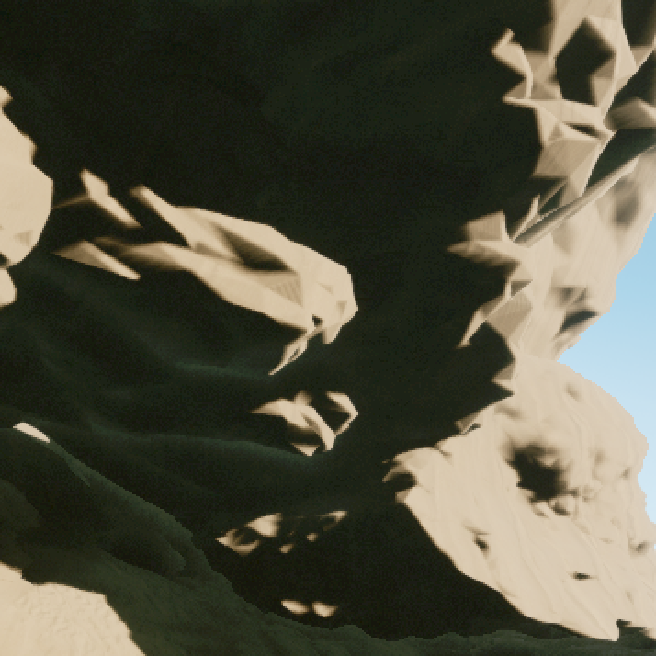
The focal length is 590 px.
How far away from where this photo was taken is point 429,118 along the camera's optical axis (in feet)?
53.0

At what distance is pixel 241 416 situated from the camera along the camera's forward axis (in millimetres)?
16190

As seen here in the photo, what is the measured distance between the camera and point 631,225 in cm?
3519

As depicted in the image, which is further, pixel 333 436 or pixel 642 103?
pixel 642 103

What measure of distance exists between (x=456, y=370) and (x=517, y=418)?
233 inches

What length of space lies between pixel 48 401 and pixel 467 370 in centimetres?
1294

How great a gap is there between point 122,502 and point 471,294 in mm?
43313

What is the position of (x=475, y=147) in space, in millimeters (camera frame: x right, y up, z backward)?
(3834, 4808, -16235)

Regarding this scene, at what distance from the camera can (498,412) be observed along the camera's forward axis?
77.4 ft

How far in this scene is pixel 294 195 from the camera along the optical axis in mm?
16095

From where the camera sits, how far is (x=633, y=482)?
24032 mm

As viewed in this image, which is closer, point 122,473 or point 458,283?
point 458,283

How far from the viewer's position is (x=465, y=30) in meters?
15.2

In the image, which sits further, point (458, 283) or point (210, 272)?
point (458, 283)

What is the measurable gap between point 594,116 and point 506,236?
3863mm

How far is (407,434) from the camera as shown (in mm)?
20852

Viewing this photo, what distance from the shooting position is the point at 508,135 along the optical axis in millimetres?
16015

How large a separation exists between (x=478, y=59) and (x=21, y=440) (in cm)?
1888

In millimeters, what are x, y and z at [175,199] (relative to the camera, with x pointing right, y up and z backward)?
(-3623, 3011, -13480)

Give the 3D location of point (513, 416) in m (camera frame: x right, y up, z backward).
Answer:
(7.04, -3.43, -23.69)

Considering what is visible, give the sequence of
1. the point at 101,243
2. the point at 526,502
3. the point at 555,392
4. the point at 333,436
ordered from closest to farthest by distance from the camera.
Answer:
1. the point at 101,243
2. the point at 333,436
3. the point at 526,502
4. the point at 555,392

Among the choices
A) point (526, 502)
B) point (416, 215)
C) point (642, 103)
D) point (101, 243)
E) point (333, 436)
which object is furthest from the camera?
point (526, 502)

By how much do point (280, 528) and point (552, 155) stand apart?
13.0 m
